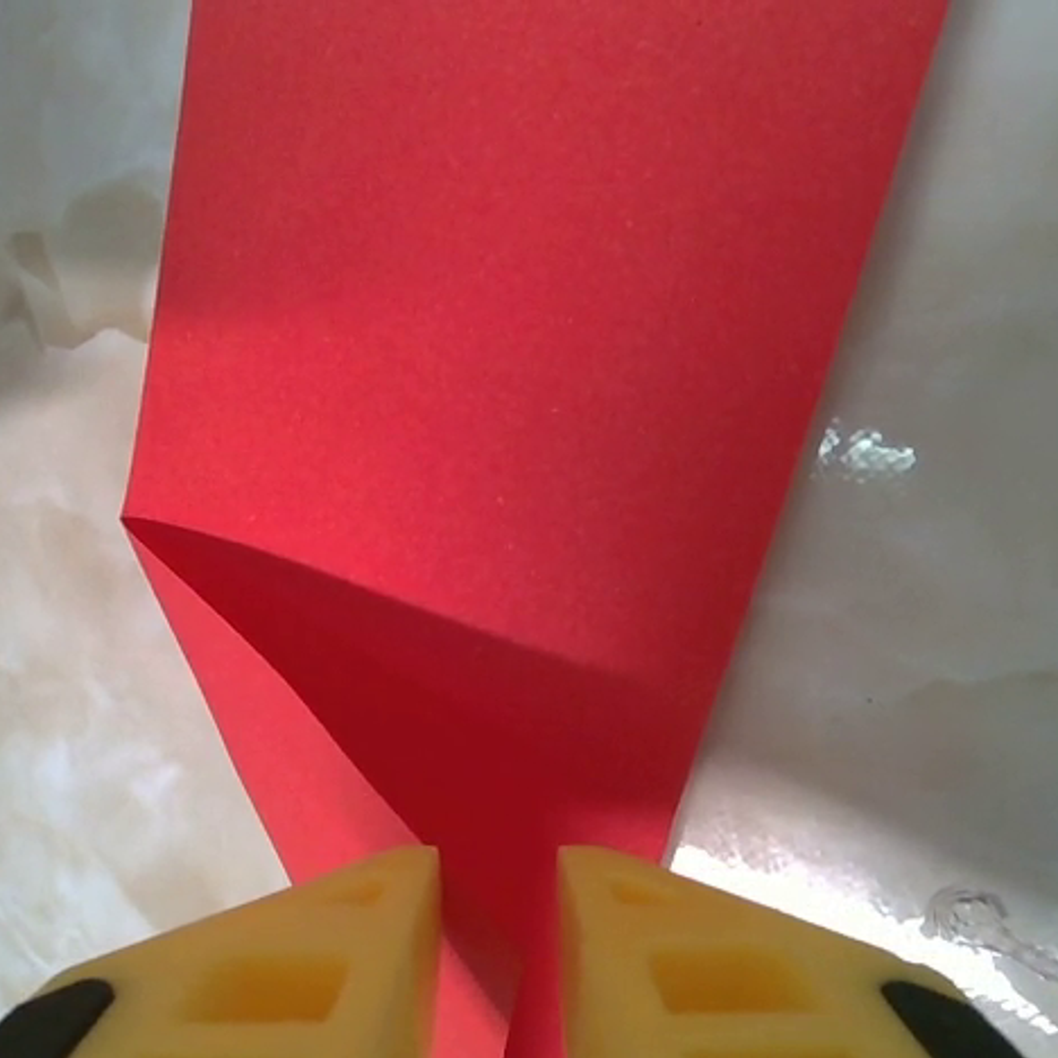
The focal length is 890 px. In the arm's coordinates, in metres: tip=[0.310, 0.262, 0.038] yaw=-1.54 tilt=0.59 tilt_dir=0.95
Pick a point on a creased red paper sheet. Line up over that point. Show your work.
Creased red paper sheet: at (512, 265)
Spot straight below the gripper: (591, 806)
Error right in the image ≈ -0.010 m
Error up in the image ≈ 0.068 m
Image right, in the arm's axes = (cos(yaw), sin(yaw)) = (cos(-1.54), sin(-1.54)) = (0.031, -1.000)
Image up, in the arm's axes = (-sin(yaw), cos(yaw)) = (1.000, 0.031)
Move = error right × image right + error up × image up = -0.010 × (0.031, -1.000) + 0.068 × (1.000, 0.031) = (0.068, 0.012) m
Goal = tip + move = (0.310, 0.262) + (0.068, 0.012) = (0.378, 0.274) m
Length of the move = √(0.068² + 0.012²) = 0.069 m
Lined up already (within 0.02 m)? 0.069 ≥ 0.02, so no
